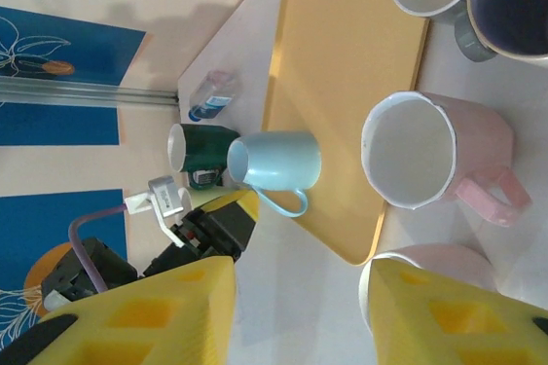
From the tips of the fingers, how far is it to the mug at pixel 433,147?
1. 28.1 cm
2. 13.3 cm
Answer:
1
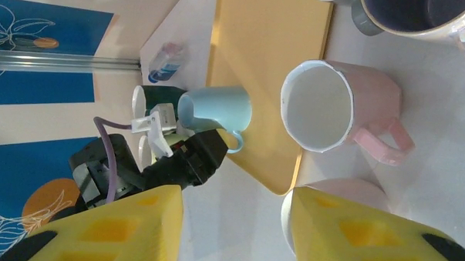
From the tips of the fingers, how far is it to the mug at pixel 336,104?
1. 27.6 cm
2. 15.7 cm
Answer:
1
